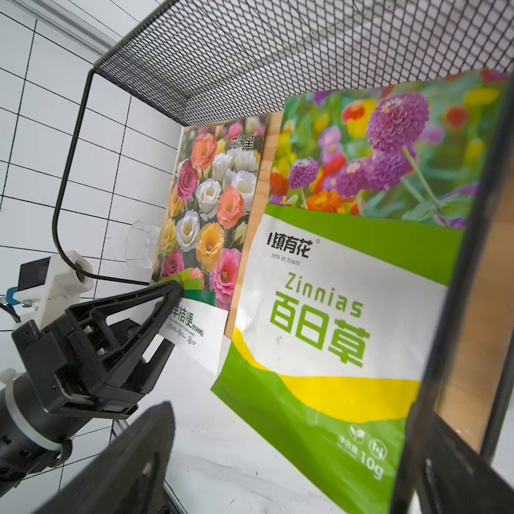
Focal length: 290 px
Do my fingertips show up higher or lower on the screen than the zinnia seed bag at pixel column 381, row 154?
Lower
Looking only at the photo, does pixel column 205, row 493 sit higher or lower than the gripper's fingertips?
Lower
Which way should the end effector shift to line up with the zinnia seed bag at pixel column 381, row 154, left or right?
Right
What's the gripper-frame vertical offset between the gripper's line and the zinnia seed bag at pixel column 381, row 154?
Up 6.8 cm
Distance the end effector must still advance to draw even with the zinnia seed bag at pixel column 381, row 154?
8.0 cm
